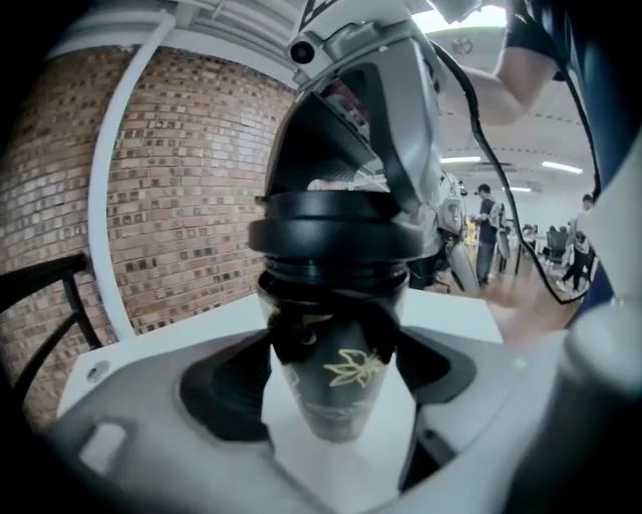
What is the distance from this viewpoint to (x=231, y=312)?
1.082ft

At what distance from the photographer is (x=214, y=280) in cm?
81.7

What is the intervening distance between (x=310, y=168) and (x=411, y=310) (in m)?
0.375

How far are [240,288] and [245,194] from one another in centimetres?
65.1

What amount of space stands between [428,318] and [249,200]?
44.74 inches

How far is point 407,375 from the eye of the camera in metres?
0.092

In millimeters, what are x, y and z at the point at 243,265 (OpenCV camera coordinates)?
(-570, 63, 964)

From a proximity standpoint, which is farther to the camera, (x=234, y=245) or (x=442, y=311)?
(x=234, y=245)

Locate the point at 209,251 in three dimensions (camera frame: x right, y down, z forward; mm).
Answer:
(-707, -30, 782)

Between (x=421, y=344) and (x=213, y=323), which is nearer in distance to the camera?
(x=421, y=344)

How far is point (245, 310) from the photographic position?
1.131 ft

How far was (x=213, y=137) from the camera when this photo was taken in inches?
26.15

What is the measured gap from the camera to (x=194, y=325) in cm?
26.3

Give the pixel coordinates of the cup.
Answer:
[341, 371]

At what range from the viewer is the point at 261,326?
29.2 cm

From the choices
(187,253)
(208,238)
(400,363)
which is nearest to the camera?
(400,363)

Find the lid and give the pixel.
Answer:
(336, 226)

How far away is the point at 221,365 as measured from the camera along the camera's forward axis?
0.061 meters

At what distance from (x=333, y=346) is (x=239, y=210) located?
1063 millimetres
